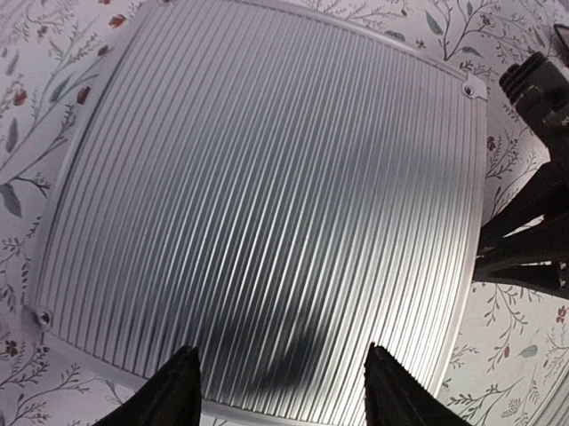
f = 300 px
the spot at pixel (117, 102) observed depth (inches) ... 4.8
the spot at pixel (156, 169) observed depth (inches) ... 4.7
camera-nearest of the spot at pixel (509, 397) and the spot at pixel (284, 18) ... spot at pixel (284, 18)
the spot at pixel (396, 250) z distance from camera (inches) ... 4.8
